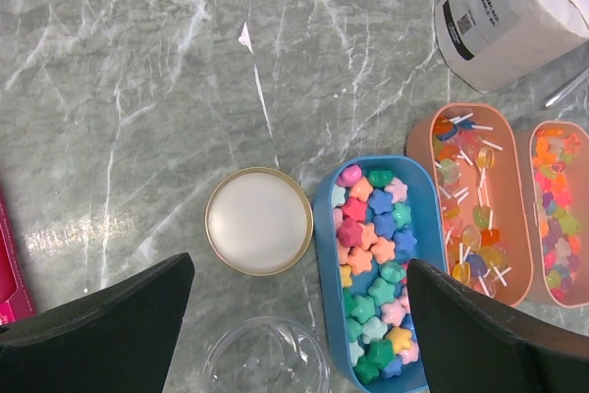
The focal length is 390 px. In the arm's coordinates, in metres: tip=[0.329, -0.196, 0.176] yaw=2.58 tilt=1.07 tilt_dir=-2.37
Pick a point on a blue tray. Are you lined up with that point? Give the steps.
Blue tray: pixel (422, 192)
Where the gripper would land if lowered straight down: (224, 269)
Gap right in the image ≈ 0.160 m
Gap up in the image ≈ 0.068 m
Image right, in the arm's axes = (cos(yaw), sin(yaw)) = (cos(2.58), sin(2.58)) = (-0.846, 0.533)
Image up, in the arm's axes = (-sin(yaw), cos(yaw)) = (-0.533, -0.846)
Move = gap right × image right + gap up × image up = 0.160 × (-0.846, 0.533) + 0.068 × (-0.533, -0.846) = (-0.172, 0.028) m
New position = tip + move = (0.329, -0.196) + (-0.172, 0.028) = (0.157, -0.168) m
Distance to move = √((-0.172)² + 0.028²) = 0.174 m
Lined up (within 0.02 m)? 0.174 ≥ 0.02, so no
